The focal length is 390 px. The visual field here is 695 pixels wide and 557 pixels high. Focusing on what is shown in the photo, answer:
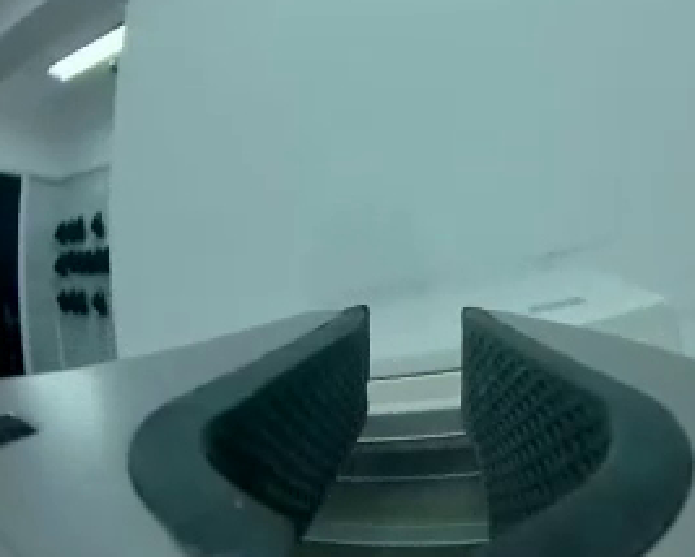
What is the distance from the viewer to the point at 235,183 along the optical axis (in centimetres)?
81.0

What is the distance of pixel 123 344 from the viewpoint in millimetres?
975

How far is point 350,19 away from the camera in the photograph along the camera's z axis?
2.233 ft

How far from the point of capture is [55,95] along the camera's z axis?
140.42 inches

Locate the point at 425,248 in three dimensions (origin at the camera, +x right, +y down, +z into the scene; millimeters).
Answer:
(132, -47, 675)

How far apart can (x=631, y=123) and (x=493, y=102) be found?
246 mm

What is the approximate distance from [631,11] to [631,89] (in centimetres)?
16.2

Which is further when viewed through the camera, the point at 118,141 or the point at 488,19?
the point at 118,141

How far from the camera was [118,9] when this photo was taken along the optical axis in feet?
3.796

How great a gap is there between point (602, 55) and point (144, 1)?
4.008ft

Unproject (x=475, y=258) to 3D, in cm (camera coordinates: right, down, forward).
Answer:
(21.0, -2.5, 64.6)

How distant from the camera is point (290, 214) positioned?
30.14 inches

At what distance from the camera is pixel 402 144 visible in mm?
669

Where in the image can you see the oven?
[422, 433]

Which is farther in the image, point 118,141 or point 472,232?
point 118,141

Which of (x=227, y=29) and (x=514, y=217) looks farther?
(x=227, y=29)

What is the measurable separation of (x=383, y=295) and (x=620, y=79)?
566 mm

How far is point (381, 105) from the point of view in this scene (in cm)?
67.6
